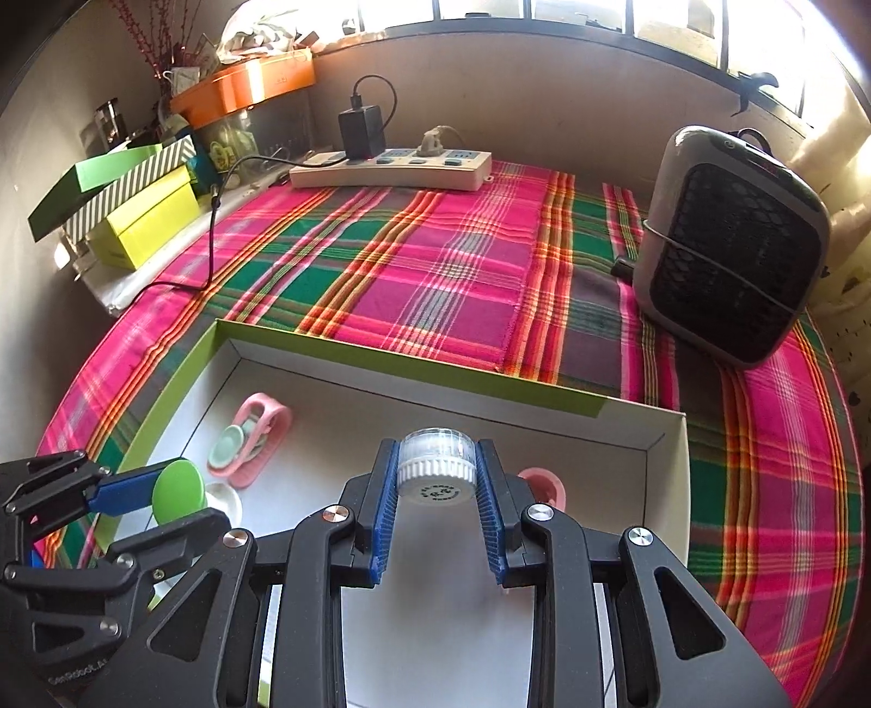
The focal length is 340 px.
If someone denied that the white power strip is farther from the camera than the white ribbed lid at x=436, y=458, would they be wrong or right? -> Wrong
First claim: the white power strip is closer to the camera than the white ribbed lid. Second claim: the white ribbed lid is closer to the camera than the white power strip. Which should be accepted, the second claim or the first claim? -> The second claim
